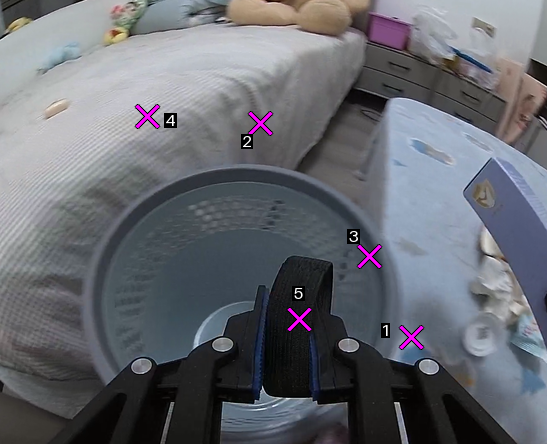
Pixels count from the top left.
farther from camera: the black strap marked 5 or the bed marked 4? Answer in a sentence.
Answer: I think the bed.
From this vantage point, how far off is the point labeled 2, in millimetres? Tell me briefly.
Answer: 493 millimeters, roughly.
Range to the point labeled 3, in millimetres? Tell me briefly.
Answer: Approximately 216 millimeters.
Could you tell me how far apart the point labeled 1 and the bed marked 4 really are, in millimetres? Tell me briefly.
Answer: Best guess: 371 millimeters.
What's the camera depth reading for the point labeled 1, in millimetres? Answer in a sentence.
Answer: Its depth is about 173 millimeters.
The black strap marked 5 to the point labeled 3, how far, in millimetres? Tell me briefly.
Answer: Around 142 millimeters, point to point.
